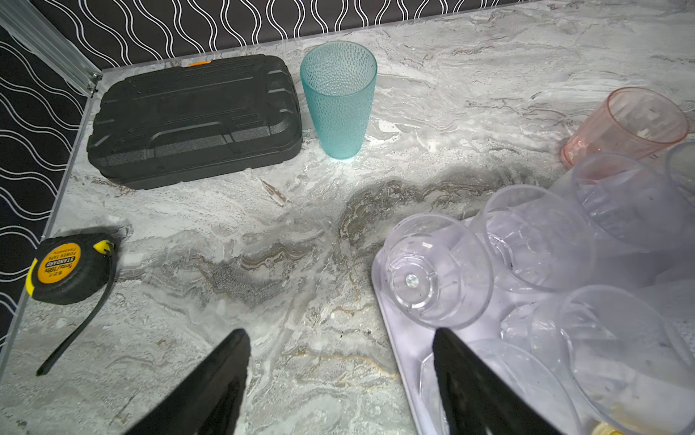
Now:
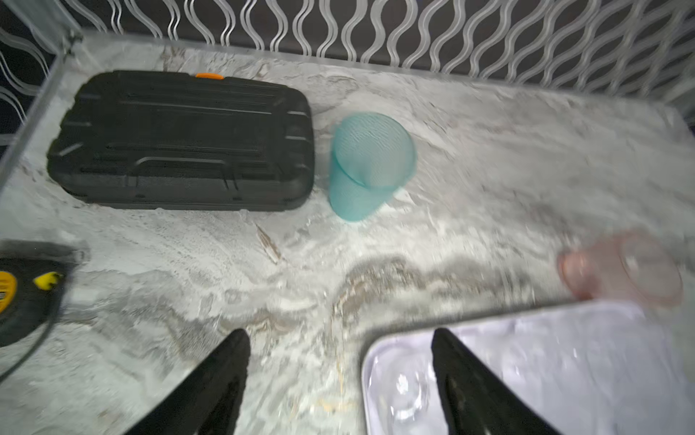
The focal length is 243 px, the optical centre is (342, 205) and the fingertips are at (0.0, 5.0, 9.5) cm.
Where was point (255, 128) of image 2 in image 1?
[241, 91]
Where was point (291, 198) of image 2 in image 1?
[283, 144]
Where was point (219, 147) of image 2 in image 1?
[214, 112]
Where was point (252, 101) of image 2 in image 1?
[236, 72]
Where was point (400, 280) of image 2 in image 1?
[398, 197]
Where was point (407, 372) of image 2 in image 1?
[416, 270]
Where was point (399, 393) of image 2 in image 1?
[410, 287]
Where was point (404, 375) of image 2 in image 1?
[413, 274]
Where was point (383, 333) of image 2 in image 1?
[388, 244]
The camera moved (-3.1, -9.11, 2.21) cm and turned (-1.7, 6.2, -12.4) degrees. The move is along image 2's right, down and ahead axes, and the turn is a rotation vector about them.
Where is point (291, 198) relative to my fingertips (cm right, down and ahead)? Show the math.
In image 1: (283, 144)
Lens distortion: small
Corrected for the turn = (283, 144) rotated by (1.7, -6.2, 12.4) degrees = (270, 120)
Parallax in y = 120 - 198 = -78 px
Pixels from centre = 120 - 205 = -85 px
Depth = (focal length · move down - pixels from centre · move ahead) / parallax = (243 · (-9.11) - (-85) · 2.21) / (-78) = (-2213.73 - (-187.85)) / (-78) = -2025.88 / (-78) = 26.0 cm
Right of the camera = (x - centre x) · depth / focal length = (291 - 342) · 26.0 / 243 = -5.5 cm
Down from the camera = (y - centre y) · depth / focal length = (198 - 205) · 26.0 / 243 = -0.7 cm
Offset = (right, down, depth) - fingertips = (-5.5, -0.7, 26.0) - (0.0, 5.0, 9.5) = (-5.5, -5.7, 16.5) cm
Between the fingers? no
